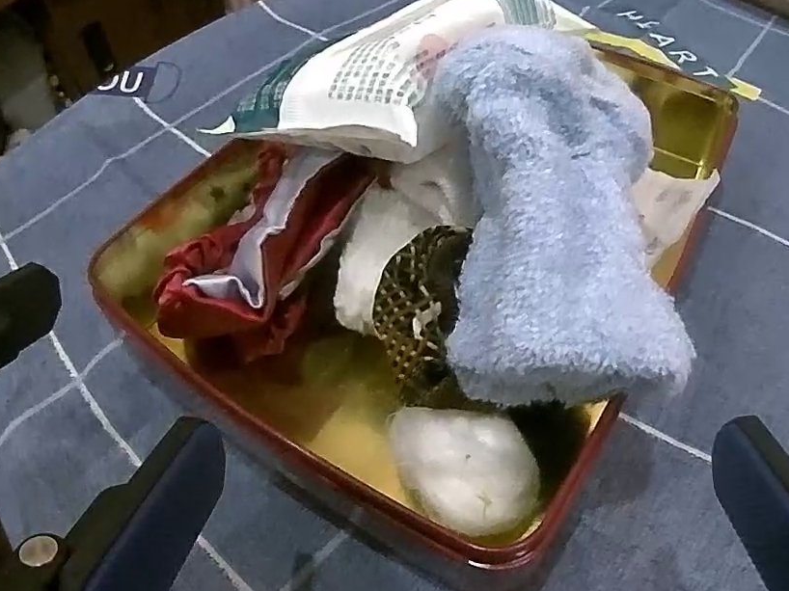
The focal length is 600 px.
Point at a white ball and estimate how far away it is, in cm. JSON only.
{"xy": [464, 466], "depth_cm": 14.9}
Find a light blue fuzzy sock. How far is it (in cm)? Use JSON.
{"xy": [560, 234], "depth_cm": 13.1}
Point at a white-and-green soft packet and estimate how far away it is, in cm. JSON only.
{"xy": [367, 70], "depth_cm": 16.6}
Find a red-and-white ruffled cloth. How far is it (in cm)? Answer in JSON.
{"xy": [271, 263], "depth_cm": 17.7}
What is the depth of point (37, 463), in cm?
17.1
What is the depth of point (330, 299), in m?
0.206
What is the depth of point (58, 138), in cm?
31.2
